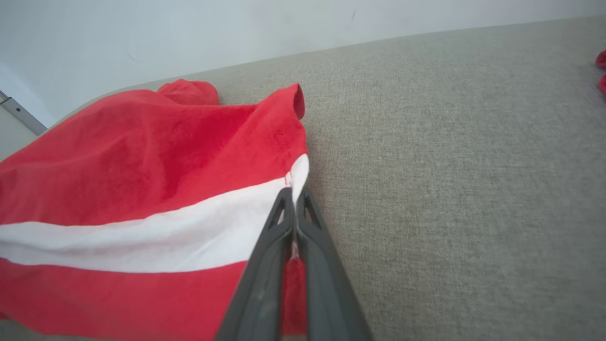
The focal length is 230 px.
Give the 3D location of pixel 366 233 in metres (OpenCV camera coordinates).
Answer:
(0.031, 0.031, 0.112)

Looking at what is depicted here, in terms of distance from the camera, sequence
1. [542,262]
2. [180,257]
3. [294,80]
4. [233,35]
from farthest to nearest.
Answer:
[233,35], [294,80], [180,257], [542,262]

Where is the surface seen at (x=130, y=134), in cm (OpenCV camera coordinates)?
(-10.4, -2.1, 13.9)

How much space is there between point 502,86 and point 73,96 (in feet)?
3.397

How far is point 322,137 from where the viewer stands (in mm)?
161

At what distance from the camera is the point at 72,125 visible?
5.42 inches

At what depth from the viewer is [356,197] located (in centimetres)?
12.5

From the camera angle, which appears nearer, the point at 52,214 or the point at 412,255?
the point at 412,255

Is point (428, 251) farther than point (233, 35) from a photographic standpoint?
No

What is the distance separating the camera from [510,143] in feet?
0.404

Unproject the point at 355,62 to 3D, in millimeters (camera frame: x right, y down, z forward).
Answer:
(52, -107, 233)

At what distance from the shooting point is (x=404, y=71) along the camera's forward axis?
197 millimetres

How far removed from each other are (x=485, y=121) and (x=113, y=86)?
0.840 metres

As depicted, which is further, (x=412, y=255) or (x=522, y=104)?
(x=522, y=104)

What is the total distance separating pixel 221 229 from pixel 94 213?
8.0 centimetres

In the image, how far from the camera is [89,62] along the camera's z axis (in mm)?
599

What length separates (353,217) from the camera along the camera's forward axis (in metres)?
0.118

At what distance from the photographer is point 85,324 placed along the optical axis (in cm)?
10.6

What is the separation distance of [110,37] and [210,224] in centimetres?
68.1

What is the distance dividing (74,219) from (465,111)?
243mm

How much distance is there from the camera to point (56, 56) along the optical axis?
1.979 ft

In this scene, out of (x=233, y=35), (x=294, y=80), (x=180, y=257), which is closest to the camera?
(x=180, y=257)

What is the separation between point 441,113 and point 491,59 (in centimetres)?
8.7
